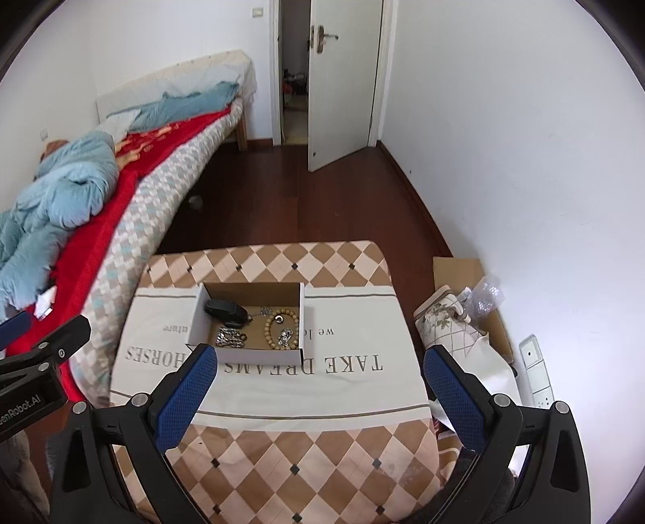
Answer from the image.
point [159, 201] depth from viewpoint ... 0.700 m.
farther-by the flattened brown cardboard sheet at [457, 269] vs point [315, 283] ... 0.326 m.
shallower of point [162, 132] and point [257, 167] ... Point [162, 132].
